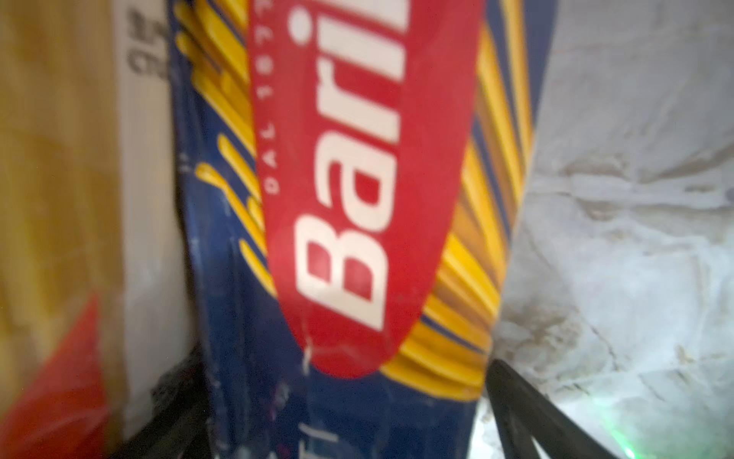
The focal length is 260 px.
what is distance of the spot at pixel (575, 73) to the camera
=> 2.8 inches
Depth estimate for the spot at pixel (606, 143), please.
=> 3.0 inches
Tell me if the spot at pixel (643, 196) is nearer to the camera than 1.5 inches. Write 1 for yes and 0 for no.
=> 0
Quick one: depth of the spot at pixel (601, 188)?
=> 3.1 inches
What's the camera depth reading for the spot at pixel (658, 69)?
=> 2.7 inches
